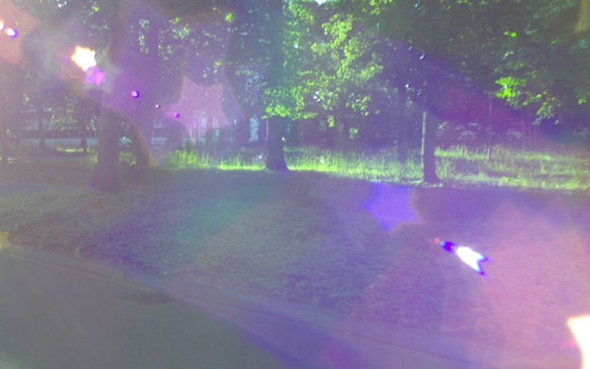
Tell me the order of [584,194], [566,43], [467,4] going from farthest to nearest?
[584,194], [566,43], [467,4]

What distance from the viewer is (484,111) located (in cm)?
3789

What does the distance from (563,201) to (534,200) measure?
1.58 feet

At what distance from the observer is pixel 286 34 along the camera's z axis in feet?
51.2

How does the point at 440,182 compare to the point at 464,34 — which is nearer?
the point at 464,34

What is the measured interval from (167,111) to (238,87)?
172 inches

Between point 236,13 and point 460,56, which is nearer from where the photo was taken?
point 460,56

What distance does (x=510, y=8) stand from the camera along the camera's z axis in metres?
10.7

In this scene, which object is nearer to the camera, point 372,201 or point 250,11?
point 372,201

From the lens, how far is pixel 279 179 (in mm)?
20012

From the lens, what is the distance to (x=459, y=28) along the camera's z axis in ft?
29.2

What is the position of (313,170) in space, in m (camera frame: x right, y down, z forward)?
(0.63, -0.50, 22.36)

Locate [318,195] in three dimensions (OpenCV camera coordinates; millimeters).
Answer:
(528, 232, 15145)

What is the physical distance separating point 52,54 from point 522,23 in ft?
34.8

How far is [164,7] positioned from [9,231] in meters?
4.07

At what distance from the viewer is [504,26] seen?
32.7ft

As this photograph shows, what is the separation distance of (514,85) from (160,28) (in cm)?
900

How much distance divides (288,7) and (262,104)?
5.18m

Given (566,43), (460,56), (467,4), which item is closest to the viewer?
(460,56)

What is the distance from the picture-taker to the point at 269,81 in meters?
19.2

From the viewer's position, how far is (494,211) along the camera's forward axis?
11523 millimetres

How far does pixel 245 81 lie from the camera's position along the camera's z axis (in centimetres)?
1702

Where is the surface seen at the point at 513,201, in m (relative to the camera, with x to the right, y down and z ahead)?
(4.01, 0.27, 12.08)
